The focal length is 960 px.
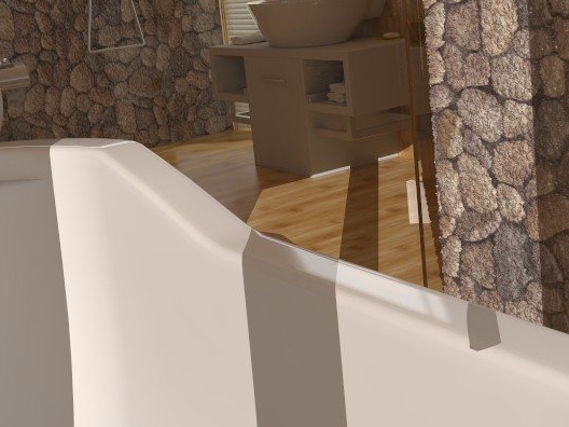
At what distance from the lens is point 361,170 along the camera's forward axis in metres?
4.29

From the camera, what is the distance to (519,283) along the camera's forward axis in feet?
7.47

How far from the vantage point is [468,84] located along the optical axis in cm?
226

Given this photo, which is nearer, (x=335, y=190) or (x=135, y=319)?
(x=135, y=319)

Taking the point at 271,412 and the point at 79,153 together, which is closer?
the point at 271,412

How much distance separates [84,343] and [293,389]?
591 millimetres

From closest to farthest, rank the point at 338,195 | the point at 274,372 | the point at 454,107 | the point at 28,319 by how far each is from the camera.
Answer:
the point at 274,372, the point at 28,319, the point at 454,107, the point at 338,195

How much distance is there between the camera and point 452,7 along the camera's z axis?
88.3 inches

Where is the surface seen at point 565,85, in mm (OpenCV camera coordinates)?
(598, -272, 2023)

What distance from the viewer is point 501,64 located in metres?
2.16

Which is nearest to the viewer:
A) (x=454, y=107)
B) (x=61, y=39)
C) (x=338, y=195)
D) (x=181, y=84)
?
(x=454, y=107)

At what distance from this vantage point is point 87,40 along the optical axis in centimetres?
495

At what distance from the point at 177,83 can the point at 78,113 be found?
24.2 inches

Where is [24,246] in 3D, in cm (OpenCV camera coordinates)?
(-45, 6, 167)

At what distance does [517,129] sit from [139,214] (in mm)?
1051

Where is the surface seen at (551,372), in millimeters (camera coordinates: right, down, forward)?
(229, 136, 829)

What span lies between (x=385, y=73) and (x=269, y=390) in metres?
2.89

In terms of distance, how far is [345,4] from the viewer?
4.11 metres

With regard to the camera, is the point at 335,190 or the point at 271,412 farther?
the point at 335,190

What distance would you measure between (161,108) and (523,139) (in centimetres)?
347

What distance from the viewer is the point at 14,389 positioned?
1684 mm

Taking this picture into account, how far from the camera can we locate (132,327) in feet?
5.07

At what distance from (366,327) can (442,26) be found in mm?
1412
